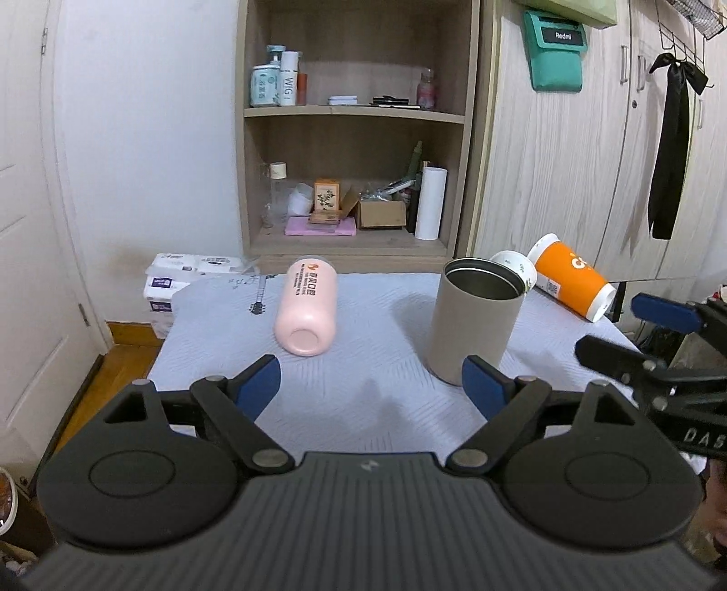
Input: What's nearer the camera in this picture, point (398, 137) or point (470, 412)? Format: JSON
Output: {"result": "point (470, 412)"}
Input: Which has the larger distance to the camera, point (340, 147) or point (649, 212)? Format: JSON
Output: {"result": "point (340, 147)"}
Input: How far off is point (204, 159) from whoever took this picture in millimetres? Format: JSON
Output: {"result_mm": 938}
